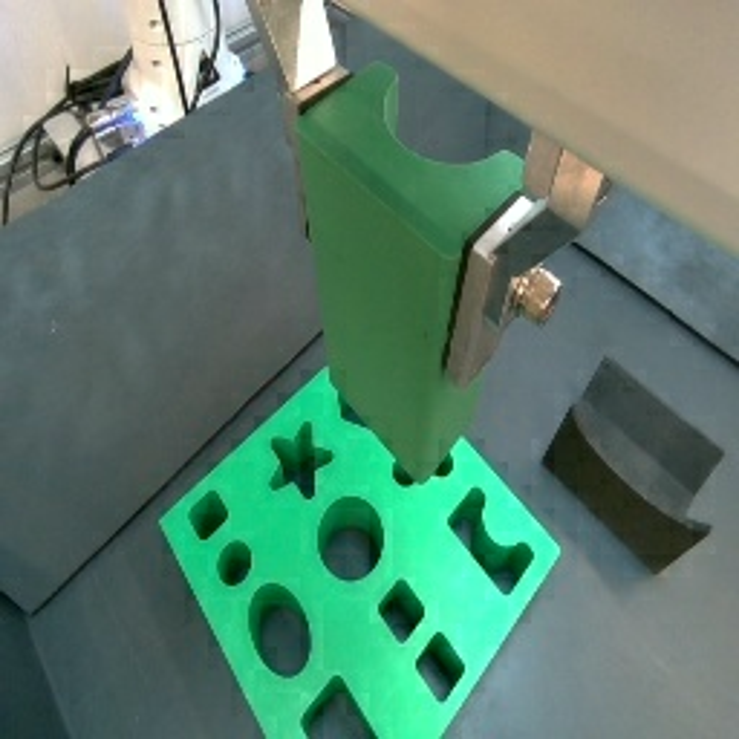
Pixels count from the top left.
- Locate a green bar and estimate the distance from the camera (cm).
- <391, 261>, 12.4 cm
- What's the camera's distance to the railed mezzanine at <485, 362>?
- I can't tell, because I don't see any railed mezzanine.
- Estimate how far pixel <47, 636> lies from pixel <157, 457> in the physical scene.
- 13.5 cm
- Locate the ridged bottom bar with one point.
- I'd need a view that shows the ridged bottom bar, and this one doesn't.
